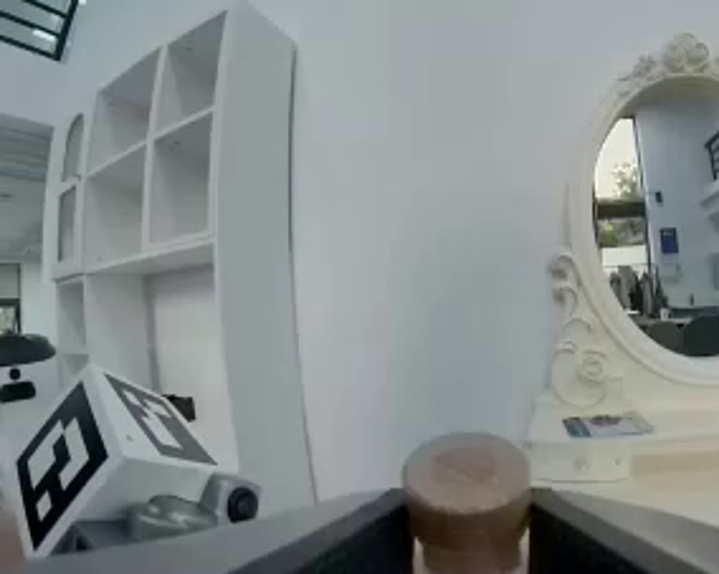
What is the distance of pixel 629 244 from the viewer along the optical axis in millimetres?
640

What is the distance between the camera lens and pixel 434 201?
0.853 meters

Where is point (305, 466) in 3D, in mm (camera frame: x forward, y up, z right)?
(1020, -487, -165)

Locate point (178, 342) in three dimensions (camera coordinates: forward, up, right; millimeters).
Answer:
(1313, -182, -621)

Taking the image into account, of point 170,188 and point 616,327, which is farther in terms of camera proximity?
point 170,188

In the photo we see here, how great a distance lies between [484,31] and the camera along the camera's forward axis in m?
0.784

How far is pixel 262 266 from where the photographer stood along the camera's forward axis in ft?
3.188

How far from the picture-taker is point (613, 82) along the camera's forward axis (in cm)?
59.2

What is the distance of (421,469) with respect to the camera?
94 millimetres

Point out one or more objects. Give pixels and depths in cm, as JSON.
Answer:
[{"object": "round brown cap", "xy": [469, 494], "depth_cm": 8.4}]

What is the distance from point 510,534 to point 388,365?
2.756 feet

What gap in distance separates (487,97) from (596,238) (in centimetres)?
41.0

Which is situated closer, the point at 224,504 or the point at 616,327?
the point at 224,504

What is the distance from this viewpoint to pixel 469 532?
0.270ft

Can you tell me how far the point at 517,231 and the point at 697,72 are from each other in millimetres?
504

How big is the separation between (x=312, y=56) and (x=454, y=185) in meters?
0.623

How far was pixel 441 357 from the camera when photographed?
2.757 ft

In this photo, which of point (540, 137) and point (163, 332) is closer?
point (540, 137)
